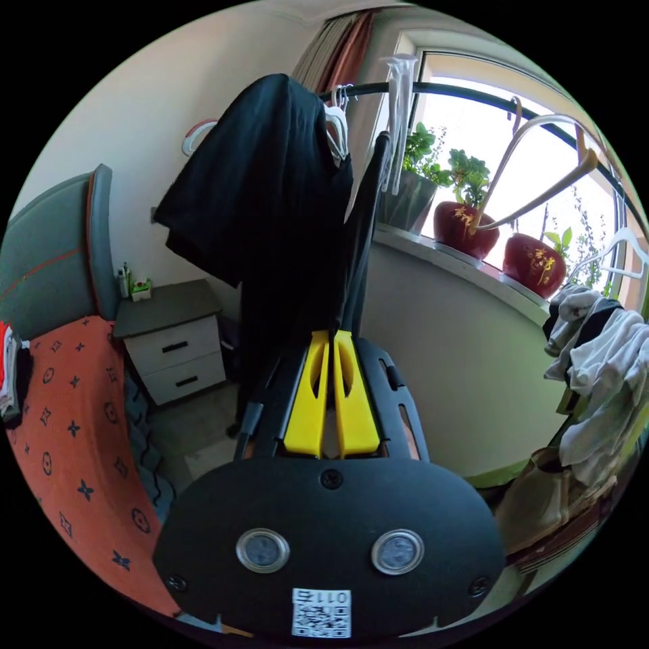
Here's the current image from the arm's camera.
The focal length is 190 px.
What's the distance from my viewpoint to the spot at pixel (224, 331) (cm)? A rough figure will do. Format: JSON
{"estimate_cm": 101}
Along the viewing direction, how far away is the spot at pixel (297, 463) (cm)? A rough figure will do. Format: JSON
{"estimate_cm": 5}
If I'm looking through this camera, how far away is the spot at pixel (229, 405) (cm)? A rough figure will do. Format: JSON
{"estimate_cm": 91}
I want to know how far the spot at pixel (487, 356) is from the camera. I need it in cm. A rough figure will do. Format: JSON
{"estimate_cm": 51}
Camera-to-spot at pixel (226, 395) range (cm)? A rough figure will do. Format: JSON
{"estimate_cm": 96}
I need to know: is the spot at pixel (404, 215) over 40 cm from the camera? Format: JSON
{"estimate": true}
